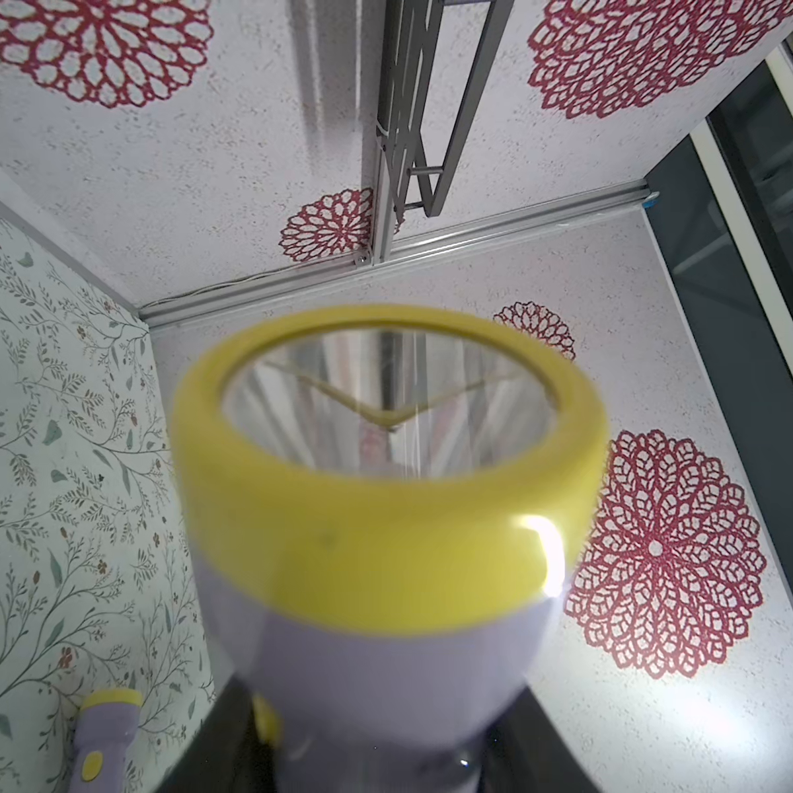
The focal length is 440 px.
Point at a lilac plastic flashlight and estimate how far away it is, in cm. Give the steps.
Pixel: (110, 708)
Edges: (74, 735), (128, 746)
Size in the image = √((128 − 74)² + (746 − 735)²) = 55 px
True size ≈ 4.0 cm
Distance from the camera = focal length × true size ÷ size in the image = 440 × 4.0 ÷ 55 = 32.0 cm
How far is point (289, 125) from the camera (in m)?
0.483
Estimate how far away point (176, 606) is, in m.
0.567
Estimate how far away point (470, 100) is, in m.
0.333
